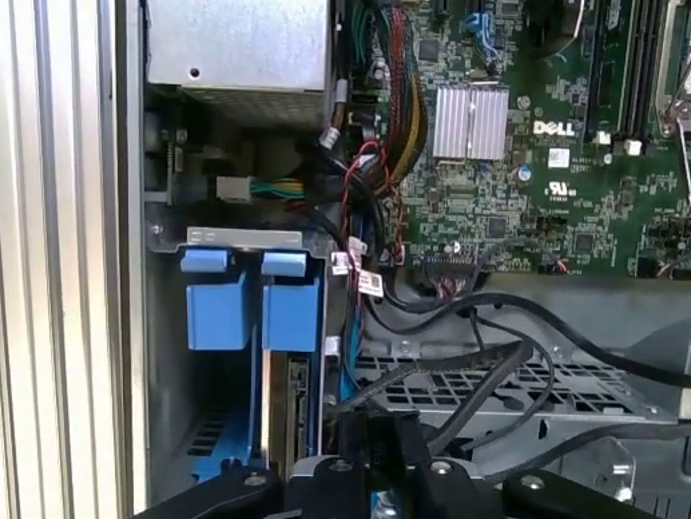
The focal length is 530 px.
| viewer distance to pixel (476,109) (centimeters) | 32.5 |
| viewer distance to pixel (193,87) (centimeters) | 18.6 |
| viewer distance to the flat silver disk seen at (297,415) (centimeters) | 21.7 |
